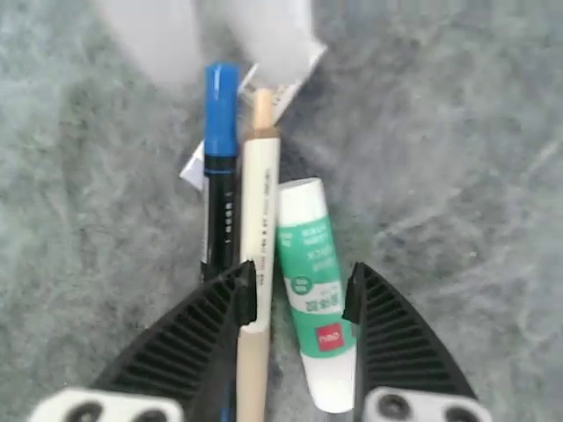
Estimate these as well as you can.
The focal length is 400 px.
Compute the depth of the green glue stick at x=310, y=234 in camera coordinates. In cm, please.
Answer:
13.2 cm
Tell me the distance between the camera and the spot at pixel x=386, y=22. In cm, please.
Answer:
13.9 cm
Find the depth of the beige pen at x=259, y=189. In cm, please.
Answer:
12.8 cm
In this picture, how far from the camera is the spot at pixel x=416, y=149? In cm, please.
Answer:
14.4 cm
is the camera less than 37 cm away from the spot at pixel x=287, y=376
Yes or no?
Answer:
yes
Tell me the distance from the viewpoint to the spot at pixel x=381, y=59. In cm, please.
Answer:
14.0 cm
